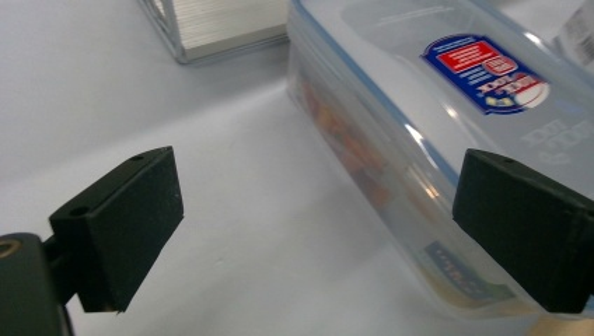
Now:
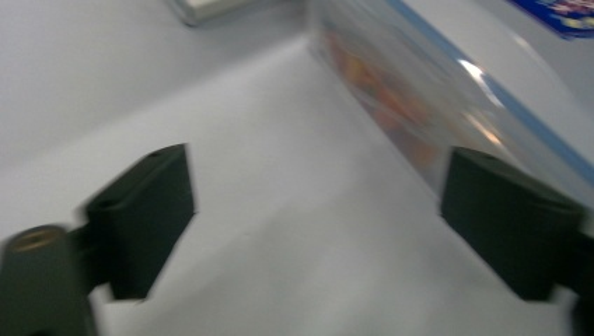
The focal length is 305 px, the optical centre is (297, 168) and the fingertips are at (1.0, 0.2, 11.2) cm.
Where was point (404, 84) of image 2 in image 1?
[364, 137]
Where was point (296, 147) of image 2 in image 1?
[270, 181]
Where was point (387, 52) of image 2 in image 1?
[351, 109]
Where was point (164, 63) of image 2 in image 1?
[155, 96]
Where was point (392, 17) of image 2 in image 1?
[355, 83]
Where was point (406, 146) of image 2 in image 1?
[366, 188]
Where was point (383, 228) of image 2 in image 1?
[343, 261]
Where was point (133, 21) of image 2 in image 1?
[128, 54]
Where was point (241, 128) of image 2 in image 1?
[221, 160]
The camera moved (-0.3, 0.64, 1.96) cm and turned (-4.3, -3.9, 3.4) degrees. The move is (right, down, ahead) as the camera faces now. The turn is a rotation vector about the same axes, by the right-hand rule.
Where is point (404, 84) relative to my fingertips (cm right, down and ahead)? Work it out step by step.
In image 1: (364, 137)
Lens distortion: small
With the camera's turn undone = (364, 137) rotated by (4.3, 3.9, -3.4) degrees = (384, 108)
Disparity in y = 108 − 84 = 24 px
Pixels from centre = 108 − 168 = -60 px
Depth = (focal length × move down − pixels from centre × move ahead) / disparity = (305 × 0.64 − (-60) × 1.96) / 24 = (195.2 − (-117.6)) / 24 = 312.8 / 24 = 13.0 cm
Right of the camera = (x − centre x) × depth / focal length = (404 − 297) × 13.0 / 305 = 4.6 cm
Down from the camera = (y − centre y) × depth / focal length = (84 − 168) × 13.0 / 305 = -3.6 cm
From the fingertips = (right, down, depth) − fingertips = (4.6, -3.6, 13.0) − (1.0, 0.2, 11.2) = (3.6, -3.8, 1.8) cm
Between the fingers? no
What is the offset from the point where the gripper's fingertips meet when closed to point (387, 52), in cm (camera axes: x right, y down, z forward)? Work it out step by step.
In image 1: (351, 109)
Lens distortion: small
With the camera's turn undone = (351, 109) rotated by (4.3, 3.9, -3.4) degrees = (369, 80)
Disparity in y = 80 − 52 = 28 px
Pixels from centre = 80 − 168 = -88 px
Depth = (focal length × move down − pixels from centre × move ahead) / disparity = (305 × 0.64 − (-88) × 1.96) / 28 = (195.2 − (-172.48)) / 28 = 367.68 / 28 = 13.1 cm
Right of the camera = (x − centre x) × depth / focal length = (387 − 297) × 13.1 / 305 = 3.9 cm
Down from the camera = (y − centre y) × depth / focal length = (52 − 168) × 13.1 / 305 = -5.0 cm
From the fingertips = (right, down, depth) − fingertips = (3.9, -5.0, 13.1) − (1.0, 0.2, 11.2) = (2.9, -5.2, 1.9) cm
Between the fingers? no
